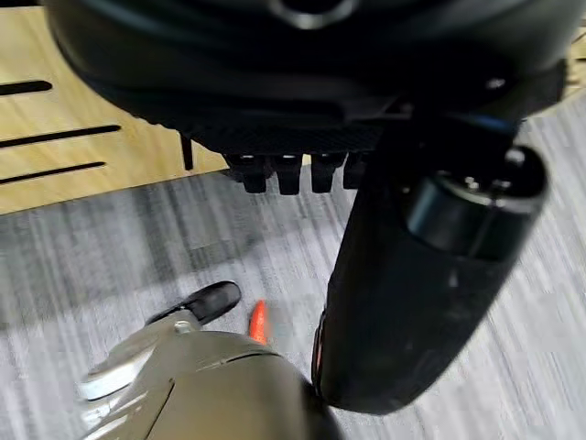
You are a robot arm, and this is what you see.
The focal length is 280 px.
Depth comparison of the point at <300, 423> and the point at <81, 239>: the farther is the point at <81, 239>.
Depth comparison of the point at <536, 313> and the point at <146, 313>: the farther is the point at <536, 313>.
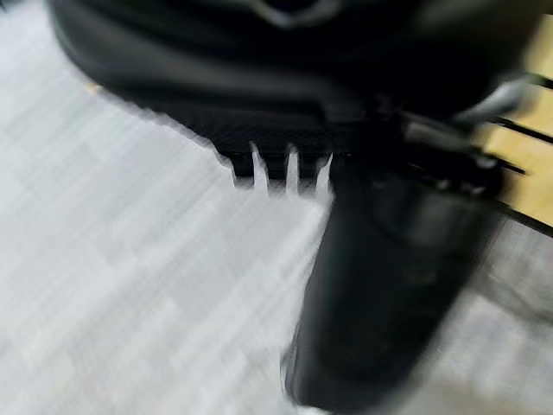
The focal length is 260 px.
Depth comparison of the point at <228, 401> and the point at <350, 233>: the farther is the point at <228, 401>.
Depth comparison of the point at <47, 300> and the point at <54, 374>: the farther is the point at <47, 300>.
